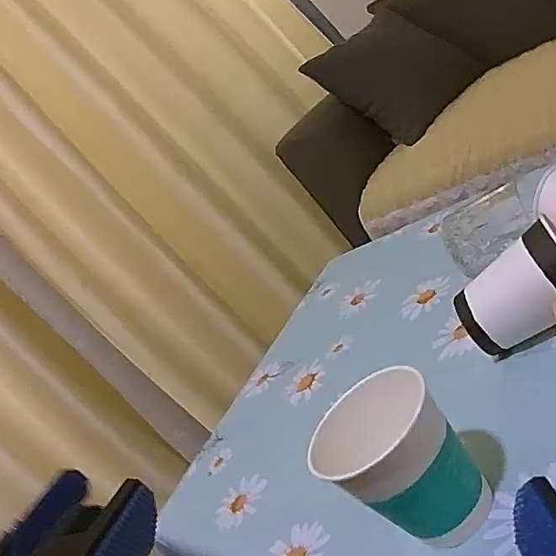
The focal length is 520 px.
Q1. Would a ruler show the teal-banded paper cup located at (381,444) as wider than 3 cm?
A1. Yes

